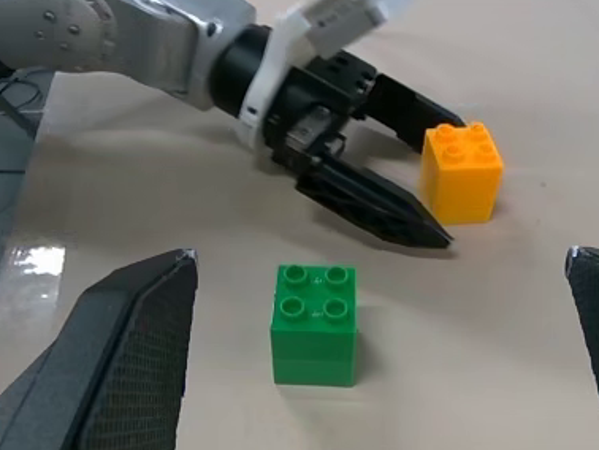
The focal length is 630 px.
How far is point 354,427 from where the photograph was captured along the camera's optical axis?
0.22 metres

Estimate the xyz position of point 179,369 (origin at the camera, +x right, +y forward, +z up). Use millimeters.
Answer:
(-17, 89, -20)

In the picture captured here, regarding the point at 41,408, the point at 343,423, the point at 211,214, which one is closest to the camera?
the point at 41,408

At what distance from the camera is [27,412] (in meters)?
0.06

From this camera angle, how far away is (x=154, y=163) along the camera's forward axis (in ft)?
1.07

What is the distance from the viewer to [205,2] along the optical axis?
29.0 cm

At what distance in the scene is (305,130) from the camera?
27.0 centimetres

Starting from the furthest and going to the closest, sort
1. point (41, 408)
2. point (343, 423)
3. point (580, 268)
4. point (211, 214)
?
point (211, 214) > point (343, 423) > point (580, 268) > point (41, 408)

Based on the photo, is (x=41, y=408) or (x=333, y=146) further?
(x=333, y=146)

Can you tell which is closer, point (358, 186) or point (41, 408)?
point (41, 408)

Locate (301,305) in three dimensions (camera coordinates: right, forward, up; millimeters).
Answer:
(1, 209, -27)

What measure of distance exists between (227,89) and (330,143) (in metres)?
0.05

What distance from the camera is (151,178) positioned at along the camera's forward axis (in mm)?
319

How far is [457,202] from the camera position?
28.2cm

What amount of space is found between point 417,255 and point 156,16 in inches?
6.17

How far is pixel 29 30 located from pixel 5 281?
11.4cm

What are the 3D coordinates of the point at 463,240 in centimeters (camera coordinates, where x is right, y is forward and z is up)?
(7.4, 28.0, -0.7)

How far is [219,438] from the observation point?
0.714ft

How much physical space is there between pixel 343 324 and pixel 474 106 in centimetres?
19.4

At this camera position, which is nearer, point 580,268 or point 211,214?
point 580,268

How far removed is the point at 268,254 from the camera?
0.28 meters

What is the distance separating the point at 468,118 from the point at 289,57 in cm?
12.6
